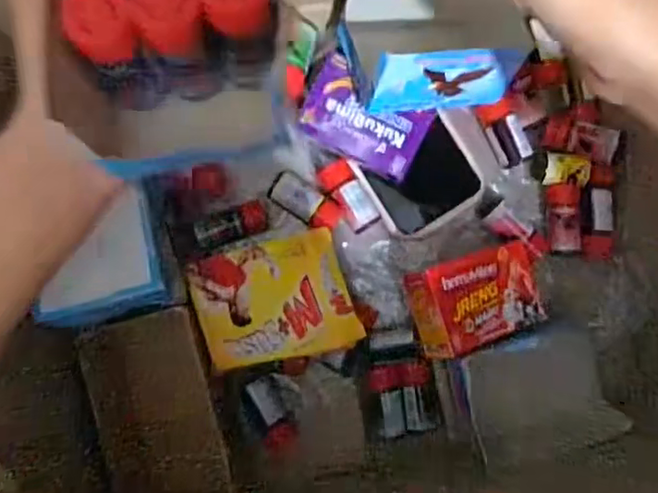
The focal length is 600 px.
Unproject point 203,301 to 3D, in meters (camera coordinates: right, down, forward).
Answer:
(-0.083, 0.036, 0.397)

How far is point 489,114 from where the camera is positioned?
0.438 metres

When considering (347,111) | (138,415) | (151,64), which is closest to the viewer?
(151,64)

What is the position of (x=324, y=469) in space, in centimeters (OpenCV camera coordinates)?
(-0.3, 15.7, 41.9)

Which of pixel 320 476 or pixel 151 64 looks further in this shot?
pixel 320 476

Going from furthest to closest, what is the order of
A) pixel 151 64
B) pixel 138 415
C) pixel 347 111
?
1. pixel 347 111
2. pixel 138 415
3. pixel 151 64

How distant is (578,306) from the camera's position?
1.428ft

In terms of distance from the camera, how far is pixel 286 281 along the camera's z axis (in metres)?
0.366

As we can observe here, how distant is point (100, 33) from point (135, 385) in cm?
21.4

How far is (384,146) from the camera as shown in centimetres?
41.2

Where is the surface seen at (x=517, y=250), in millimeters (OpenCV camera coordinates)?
(135, 3, 420)

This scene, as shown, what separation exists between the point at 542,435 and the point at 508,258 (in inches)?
5.13

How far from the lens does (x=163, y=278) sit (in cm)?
36.9

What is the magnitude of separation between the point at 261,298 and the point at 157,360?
0.073 metres

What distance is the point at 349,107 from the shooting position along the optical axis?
41.5 cm

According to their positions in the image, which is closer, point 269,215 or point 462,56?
point 462,56

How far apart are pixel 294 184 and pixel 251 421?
17.1cm

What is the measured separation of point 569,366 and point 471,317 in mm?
95

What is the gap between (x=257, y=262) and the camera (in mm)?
373

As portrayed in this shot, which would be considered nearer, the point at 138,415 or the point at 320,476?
the point at 138,415

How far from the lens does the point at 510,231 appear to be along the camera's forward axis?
429 millimetres

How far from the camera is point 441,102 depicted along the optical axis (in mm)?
406

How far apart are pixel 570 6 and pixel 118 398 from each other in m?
0.304
